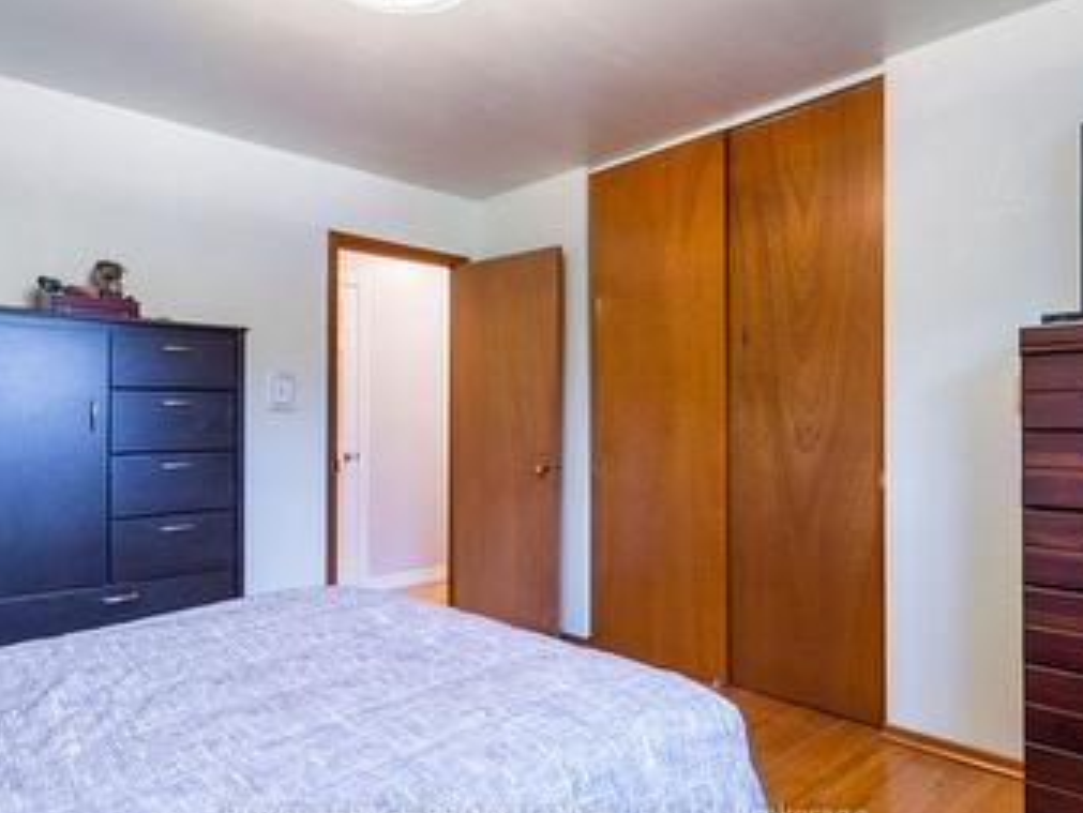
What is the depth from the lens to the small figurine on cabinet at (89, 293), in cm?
280.7
